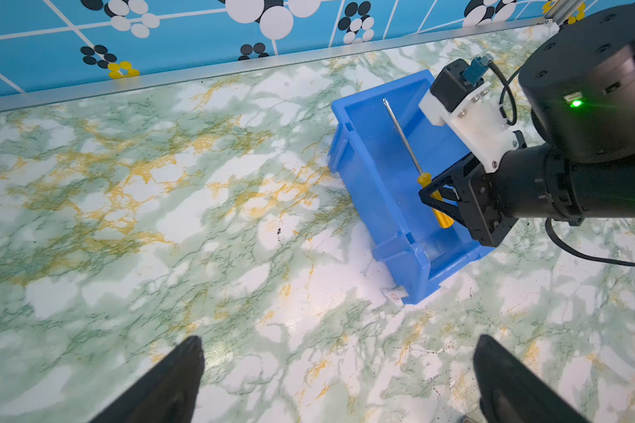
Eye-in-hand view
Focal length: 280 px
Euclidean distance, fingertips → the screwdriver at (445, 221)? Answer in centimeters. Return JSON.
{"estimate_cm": 25.2}
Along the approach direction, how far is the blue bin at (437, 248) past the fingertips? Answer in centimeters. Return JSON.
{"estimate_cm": 27.5}
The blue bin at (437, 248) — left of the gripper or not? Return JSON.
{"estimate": false}
